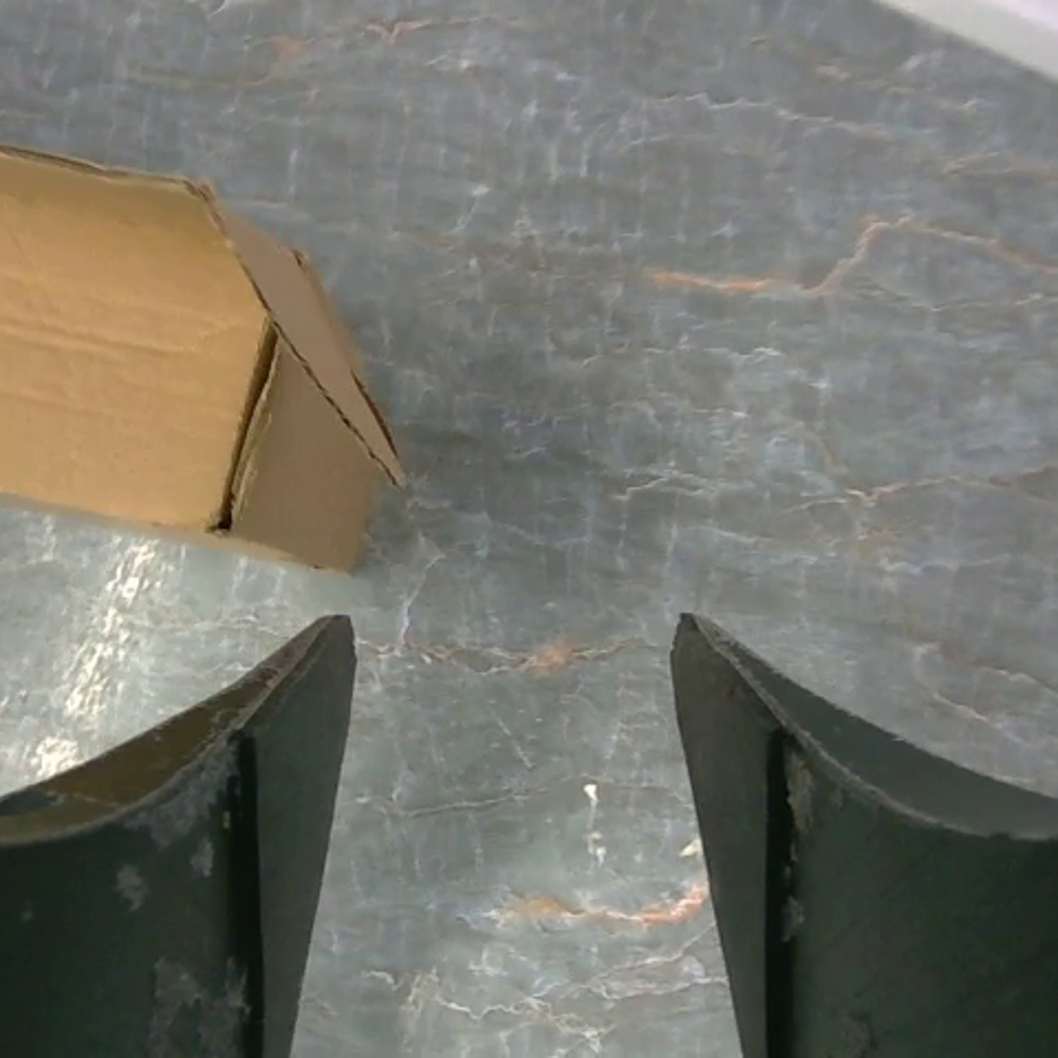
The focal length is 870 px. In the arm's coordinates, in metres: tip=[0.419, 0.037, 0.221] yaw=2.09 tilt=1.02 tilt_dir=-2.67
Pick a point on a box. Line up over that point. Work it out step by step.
Box: at (58, 331)
Going straight down, the gripper lands at: (476, 645)
Error right in the image ≈ -0.089 m
Error up in the image ≈ 0.062 m
Image right, in the arm's axes = (cos(yaw), sin(yaw)) = (cos(2.09), sin(2.09)) = (-0.496, 0.868)
Image up, in the arm's axes = (-sin(yaw), cos(yaw)) = (-0.868, -0.496)
Move = error right * image right + error up * image up = -0.089 * (-0.496, 0.868) + 0.062 * (-0.868, -0.496) = (-0.010, -0.108) m
Target = tip + move = (0.419, 0.037) + (-0.010, -0.108) = (0.409, -0.071) m
Distance to move = sqrt((-0.010)^2 + (-0.108)^2) = 0.108 m
Lined up to begin with (within 0.02 m)? 0.108 >= 0.02, so no
